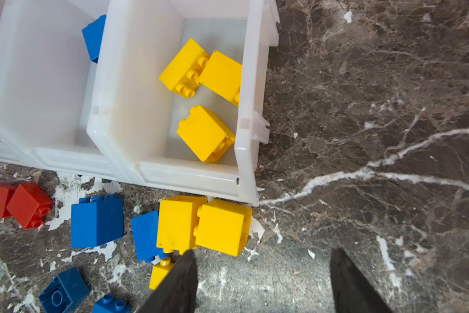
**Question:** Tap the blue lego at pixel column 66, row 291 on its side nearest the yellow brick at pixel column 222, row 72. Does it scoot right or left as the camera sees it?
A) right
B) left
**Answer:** B)

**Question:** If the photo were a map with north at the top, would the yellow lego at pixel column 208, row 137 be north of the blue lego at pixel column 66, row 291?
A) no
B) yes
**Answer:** B)

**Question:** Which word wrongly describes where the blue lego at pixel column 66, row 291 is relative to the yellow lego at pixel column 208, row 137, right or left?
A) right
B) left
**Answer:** A)

